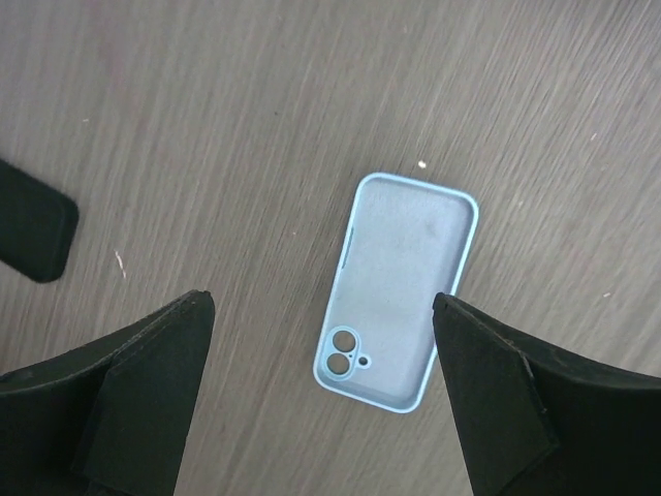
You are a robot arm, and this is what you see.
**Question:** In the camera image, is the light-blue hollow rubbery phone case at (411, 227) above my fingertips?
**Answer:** yes

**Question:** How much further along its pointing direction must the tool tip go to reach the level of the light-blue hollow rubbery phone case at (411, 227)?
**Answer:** 94 millimeters

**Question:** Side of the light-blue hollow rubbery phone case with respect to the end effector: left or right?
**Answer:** right

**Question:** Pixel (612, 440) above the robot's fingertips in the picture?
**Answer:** no

